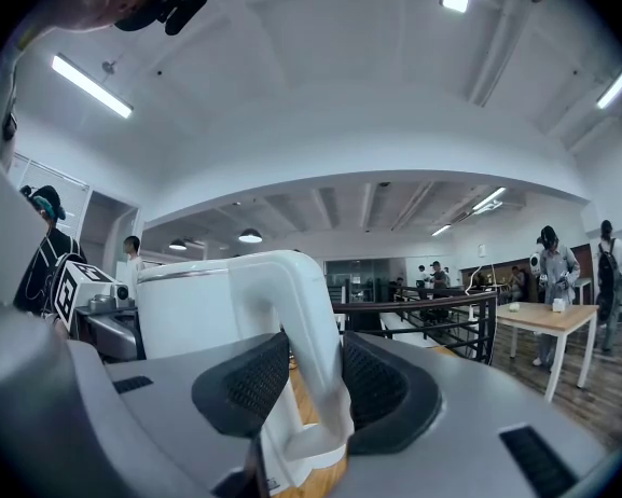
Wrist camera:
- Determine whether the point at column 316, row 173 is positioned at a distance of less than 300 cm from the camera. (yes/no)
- yes
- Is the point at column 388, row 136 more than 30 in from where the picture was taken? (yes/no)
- yes
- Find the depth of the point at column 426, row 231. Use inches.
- about 226.2 in
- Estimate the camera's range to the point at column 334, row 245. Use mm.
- about 6476 mm
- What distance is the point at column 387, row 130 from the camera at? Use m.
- about 1.443 m
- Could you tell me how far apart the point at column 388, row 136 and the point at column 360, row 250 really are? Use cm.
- about 505.3 cm
